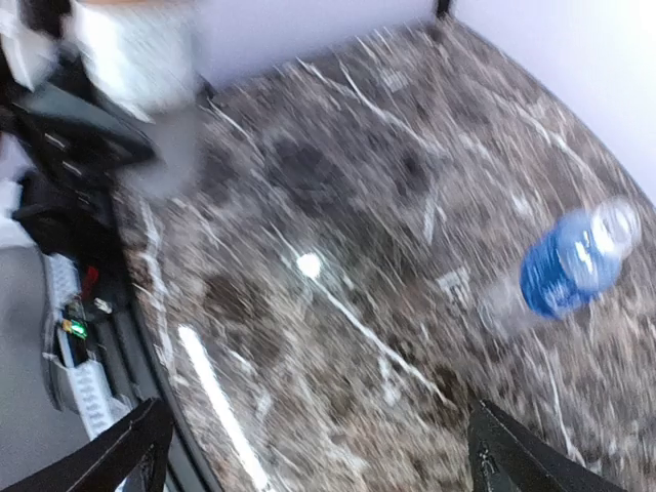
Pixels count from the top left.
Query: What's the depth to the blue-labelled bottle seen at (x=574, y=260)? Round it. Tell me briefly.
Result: The blue-labelled bottle seen at (x=574, y=260) sits about 8 inches away.
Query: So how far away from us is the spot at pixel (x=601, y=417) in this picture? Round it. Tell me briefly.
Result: About 11 inches.
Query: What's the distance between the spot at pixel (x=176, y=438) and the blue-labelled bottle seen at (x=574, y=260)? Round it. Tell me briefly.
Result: ~15 inches
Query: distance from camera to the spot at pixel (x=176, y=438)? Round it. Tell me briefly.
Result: 12 inches.
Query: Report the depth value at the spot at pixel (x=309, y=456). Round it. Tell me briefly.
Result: 12 inches from the camera.
